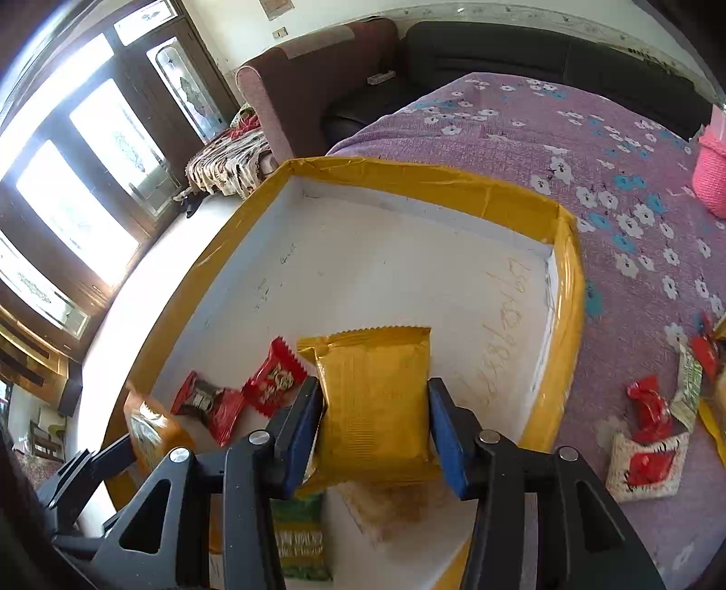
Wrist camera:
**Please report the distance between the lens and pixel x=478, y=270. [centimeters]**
Approximately 16.2 cm.

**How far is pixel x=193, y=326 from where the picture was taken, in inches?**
Its depth is about 7.2 in.

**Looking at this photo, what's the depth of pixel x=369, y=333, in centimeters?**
About 12.4 cm from the camera.

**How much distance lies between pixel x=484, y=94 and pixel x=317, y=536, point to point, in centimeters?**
About 53.5 cm.

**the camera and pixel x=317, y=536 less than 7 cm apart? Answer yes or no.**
no

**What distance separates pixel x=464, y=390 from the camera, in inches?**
5.2 in.

